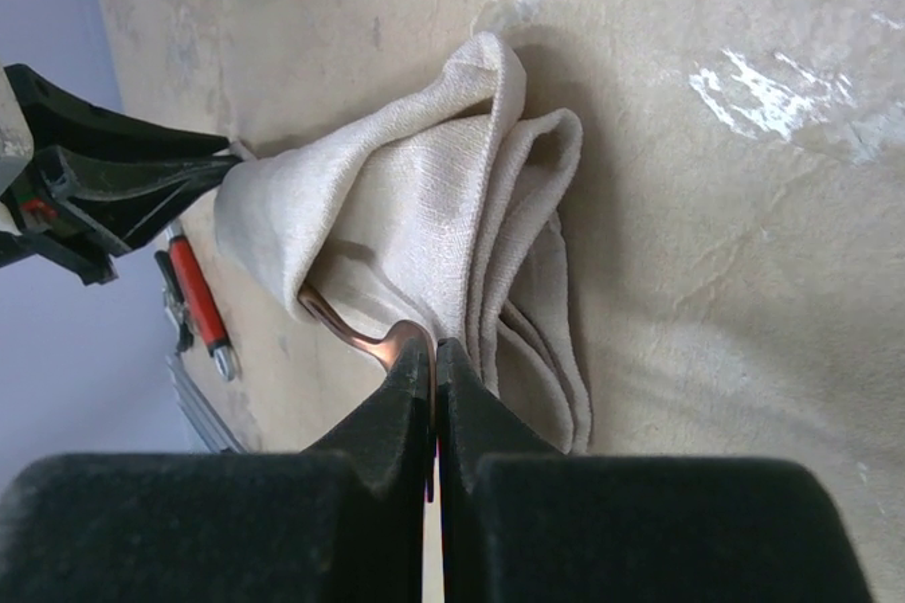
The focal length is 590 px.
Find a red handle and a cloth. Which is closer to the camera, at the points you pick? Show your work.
Red handle: at (200, 301), depth ≈ 49.5 cm
Cloth: at (398, 214), depth ≈ 17.1 cm
Depths: 17.1 < 49.5
Answer: cloth
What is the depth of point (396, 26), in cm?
20.3
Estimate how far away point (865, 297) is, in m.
0.112
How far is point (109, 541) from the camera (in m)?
0.031
